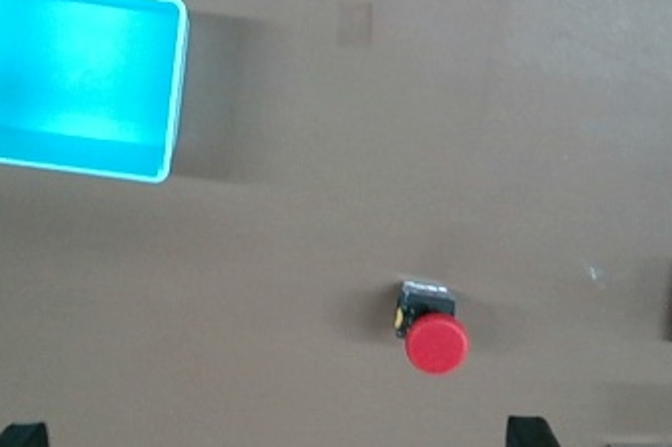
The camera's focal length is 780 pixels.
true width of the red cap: 1.5 inches
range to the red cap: 18.7 inches
